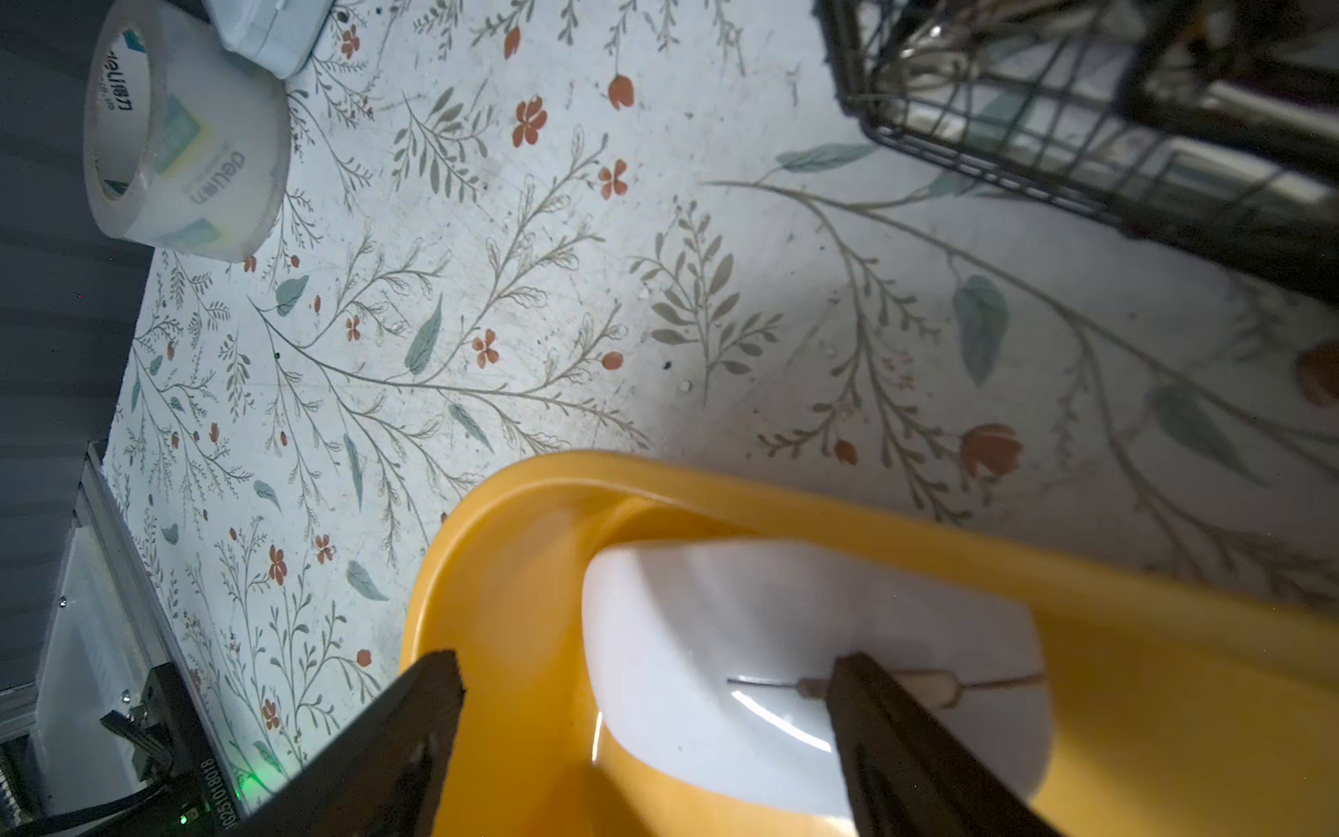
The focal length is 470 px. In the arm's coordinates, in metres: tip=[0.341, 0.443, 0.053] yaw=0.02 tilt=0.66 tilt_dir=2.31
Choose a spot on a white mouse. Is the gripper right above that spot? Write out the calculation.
White mouse: pixel (662, 629)
Where the gripper would land: (689, 642)
Error right in the picture ~ -0.007 m
Error up in the picture ~ 0.002 m
Picture right, in the arm's axes = (cos(yaw), sin(yaw)) = (cos(0.02), sin(0.02)) = (1.000, 0.020)
Picture up, in the arm's axes = (-sin(yaw), cos(yaw)) = (-0.020, 1.000)
Move = error right * picture right + error up * picture up = -0.007 * (1.000, 0.020) + 0.002 * (-0.020, 1.000) = (-0.007, 0.002) m
New position = tip + move = (0.341, 0.443) + (-0.007, 0.002) = (0.334, 0.445) m
Length of the move = sqrt((-0.007)**2 + 0.002**2) = 0.007 m
Lined up (within 0.02 m)? 0.007 < 0.02, so yes
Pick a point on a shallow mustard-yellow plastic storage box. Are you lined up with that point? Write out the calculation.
Shallow mustard-yellow plastic storage box: pixel (1192, 678)
Where the gripper would land: (689, 642)
Error right in the picture ~ 0.094 m
Error up in the picture ~ 0.004 m
Picture right, in the arm's axes = (cos(yaw), sin(yaw)) = (cos(0.02), sin(0.02)) = (1.000, 0.020)
Picture up, in the arm's axes = (-sin(yaw), cos(yaw)) = (-0.020, 1.000)
Move = error right * picture right + error up * picture up = 0.094 * (1.000, 0.020) + 0.004 * (-0.020, 1.000) = (0.094, 0.006) m
New position = tip + move = (0.341, 0.443) + (0.094, 0.006) = (0.435, 0.449) m
Length of the move = sqrt(0.094**2 + 0.006**2) = 0.094 m
Lined up (within 0.02 m)? 0.094 >= 0.02, so no
